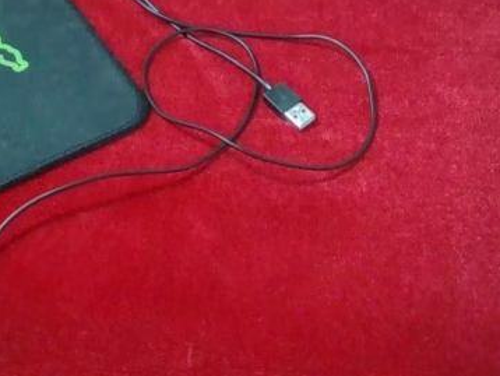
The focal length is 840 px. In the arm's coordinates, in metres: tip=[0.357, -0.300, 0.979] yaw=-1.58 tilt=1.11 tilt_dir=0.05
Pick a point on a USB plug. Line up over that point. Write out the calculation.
USB plug: pixel (282, 99)
Going straight down, the gripper lands: below the picture
Gap right in the picture: about 0.031 m
Gap up in the picture: about 0.262 m
Picture right, in the arm's axes = (cos(yaw), sin(yaw)) = (cos(-1.58), sin(-1.58)) = (-0.009, -1.000)
Picture up, in the arm's axes = (-sin(yaw), cos(yaw)) = (1.000, -0.009)
Move = gap right * picture right + gap up * picture up = 0.031 * (-0.009, -1.000) + 0.262 * (1.000, -0.009) = (0.262, -0.033) m
Target = tip + move = (0.357, -0.300) + (0.262, -0.033) = (0.619, -0.333) m
Distance to move = sqrt(0.262^2 + (-0.033)^2) = 0.264 m
Lined up to begin with (within 0.02 m)? 0.264 >= 0.02, so no
